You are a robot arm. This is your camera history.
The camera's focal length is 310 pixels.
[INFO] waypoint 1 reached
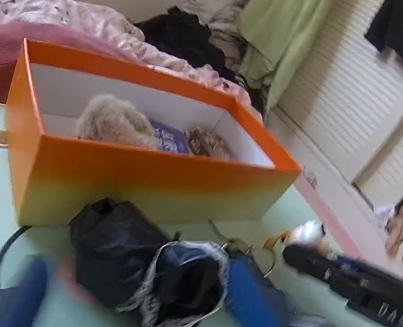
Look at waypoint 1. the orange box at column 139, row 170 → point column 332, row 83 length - 1113 mm.
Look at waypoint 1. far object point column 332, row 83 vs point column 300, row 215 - Point column 332, row 83.
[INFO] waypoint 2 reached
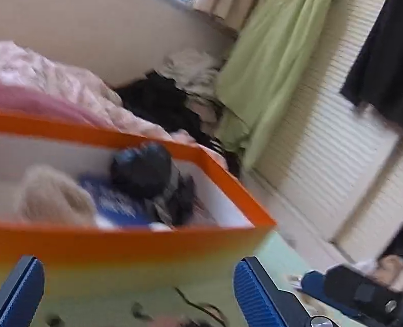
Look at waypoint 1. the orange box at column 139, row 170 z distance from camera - 172 mm.
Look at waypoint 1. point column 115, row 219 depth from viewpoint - 144 mm.
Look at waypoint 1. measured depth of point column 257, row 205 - 284 mm.
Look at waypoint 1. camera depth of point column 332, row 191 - 1054 mm.
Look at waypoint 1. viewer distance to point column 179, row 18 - 1186 mm.
